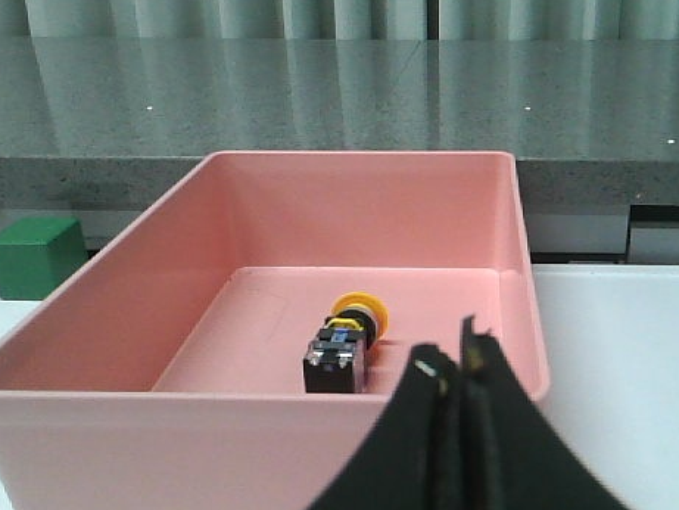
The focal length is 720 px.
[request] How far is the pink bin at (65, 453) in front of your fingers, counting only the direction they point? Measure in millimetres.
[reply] around 141 millimetres
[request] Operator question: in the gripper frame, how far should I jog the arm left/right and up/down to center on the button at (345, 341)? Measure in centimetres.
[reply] 6.3 centimetres to the left and 15.7 centimetres down
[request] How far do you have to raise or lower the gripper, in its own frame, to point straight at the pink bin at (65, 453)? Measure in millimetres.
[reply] 128 millimetres down
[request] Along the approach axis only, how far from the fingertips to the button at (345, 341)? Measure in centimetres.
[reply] around 27.1 centimetres
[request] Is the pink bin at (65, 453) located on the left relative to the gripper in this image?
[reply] yes
